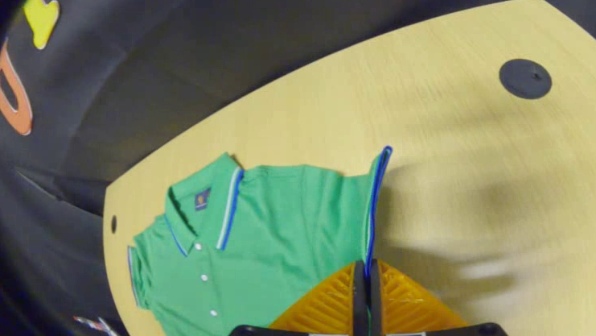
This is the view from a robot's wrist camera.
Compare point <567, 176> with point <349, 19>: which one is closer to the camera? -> Comparing point <567, 176> and point <349, 19>, the smaller distance from the camera belongs to point <567, 176>.
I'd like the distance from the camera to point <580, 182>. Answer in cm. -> The camera is separated from point <580, 182> by 10.7 cm.
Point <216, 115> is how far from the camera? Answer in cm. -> Point <216, 115> lies at roughly 39.1 cm from the camera.
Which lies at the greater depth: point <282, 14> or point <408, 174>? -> Of point <282, 14> and point <408, 174>, the more distant from the viewpoint is point <282, 14>.
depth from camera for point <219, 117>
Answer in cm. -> The z-distance from the camera to point <219, 117> is 38.5 cm.
